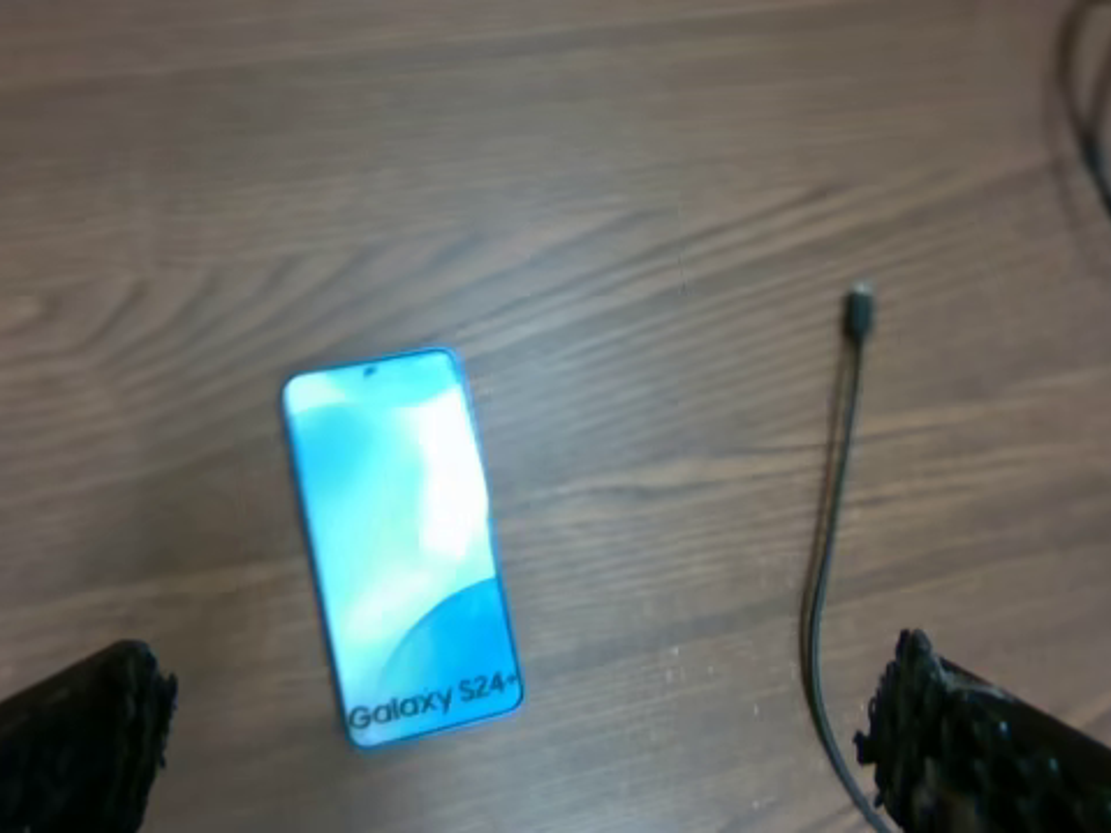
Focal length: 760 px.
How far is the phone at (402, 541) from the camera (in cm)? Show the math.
Real size ≈ 15.6 cm
Edges: (367, 363), (440, 730)
Size in pixels = √((440 − 367)² + (730 − 363)²) = 374 px
Depth = focal length × real size / size in pixels = 760 × 15.6 / 374 = 31.7 cm
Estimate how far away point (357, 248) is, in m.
0.331
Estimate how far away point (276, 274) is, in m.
0.324
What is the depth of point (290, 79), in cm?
33.3
